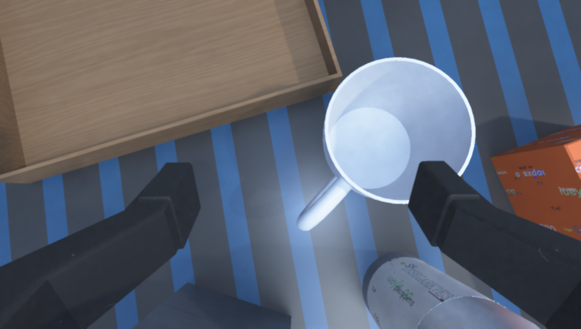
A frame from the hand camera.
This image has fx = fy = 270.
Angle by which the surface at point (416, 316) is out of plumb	0 degrees
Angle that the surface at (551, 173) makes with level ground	90 degrees
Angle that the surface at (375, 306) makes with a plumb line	0 degrees
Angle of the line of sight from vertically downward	6 degrees
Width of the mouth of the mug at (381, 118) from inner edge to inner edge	7.5 centimeters
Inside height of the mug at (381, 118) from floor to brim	6.3 centimeters
